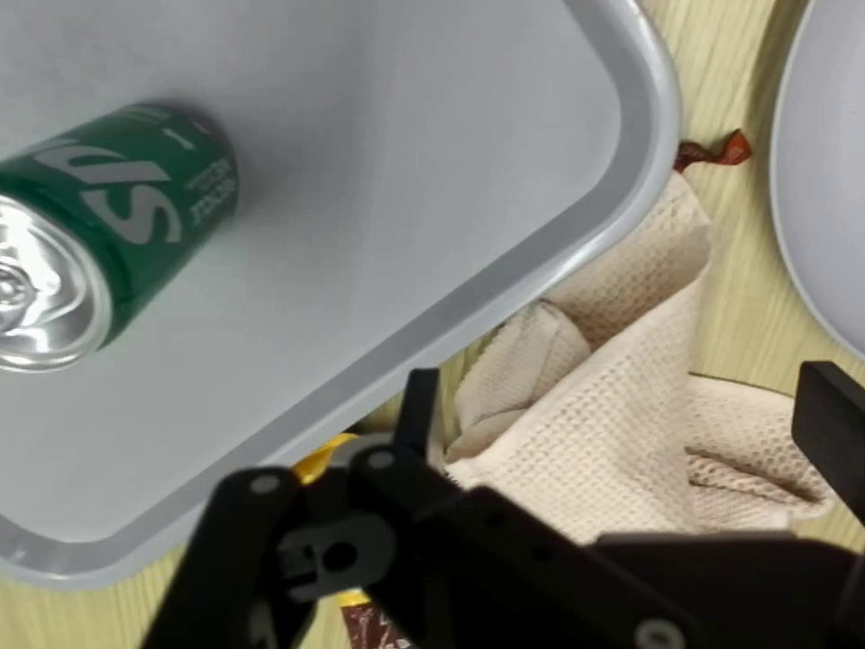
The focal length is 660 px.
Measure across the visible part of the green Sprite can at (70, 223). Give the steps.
True size ≈ 5.9 cm
Opposite edges: (37, 145), (117, 333)
Apparent size = √((117 - 37)² + (333 - 145)²) = 204 px
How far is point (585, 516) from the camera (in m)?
0.278
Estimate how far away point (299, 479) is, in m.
0.107
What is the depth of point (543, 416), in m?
0.263
